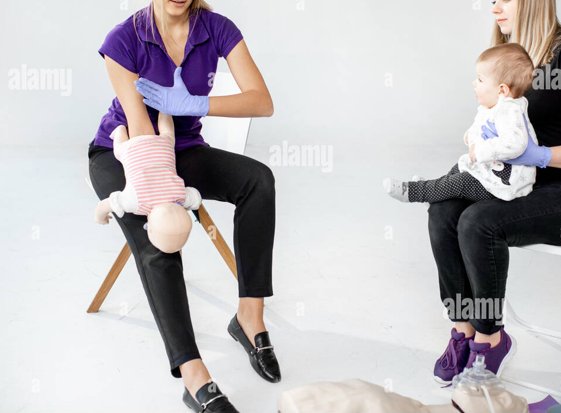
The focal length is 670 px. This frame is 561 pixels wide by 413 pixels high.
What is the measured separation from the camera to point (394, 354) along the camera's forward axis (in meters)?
2.13

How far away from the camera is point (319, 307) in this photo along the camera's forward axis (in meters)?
2.49

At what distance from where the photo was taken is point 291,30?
5249mm

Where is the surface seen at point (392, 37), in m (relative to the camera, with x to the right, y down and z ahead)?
(0.90, -1.35, 5.30)

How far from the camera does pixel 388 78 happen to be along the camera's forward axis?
17.6ft

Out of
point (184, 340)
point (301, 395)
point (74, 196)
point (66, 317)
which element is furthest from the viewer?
point (74, 196)

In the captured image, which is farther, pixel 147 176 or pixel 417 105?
pixel 417 105

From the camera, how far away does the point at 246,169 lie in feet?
6.93

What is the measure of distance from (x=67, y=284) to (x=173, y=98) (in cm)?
100

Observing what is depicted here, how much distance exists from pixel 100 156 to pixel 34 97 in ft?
11.3

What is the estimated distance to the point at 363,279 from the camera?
8.97 feet

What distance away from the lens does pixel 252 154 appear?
16.3 ft

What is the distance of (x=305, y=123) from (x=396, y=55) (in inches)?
36.1

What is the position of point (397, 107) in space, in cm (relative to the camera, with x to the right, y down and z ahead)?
(96, -81, 543)

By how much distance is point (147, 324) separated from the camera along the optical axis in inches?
92.2

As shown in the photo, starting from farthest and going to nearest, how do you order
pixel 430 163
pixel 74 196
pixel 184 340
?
pixel 430 163 > pixel 74 196 > pixel 184 340

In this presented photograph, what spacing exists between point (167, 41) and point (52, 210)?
5.64 feet

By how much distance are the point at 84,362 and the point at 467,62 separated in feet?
13.9

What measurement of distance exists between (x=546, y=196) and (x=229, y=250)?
3.66 ft

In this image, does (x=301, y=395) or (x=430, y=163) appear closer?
(x=301, y=395)

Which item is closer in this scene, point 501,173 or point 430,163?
point 501,173

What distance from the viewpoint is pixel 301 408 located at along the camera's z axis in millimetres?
1226

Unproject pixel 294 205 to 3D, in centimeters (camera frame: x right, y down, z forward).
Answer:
(8, -1, 377)
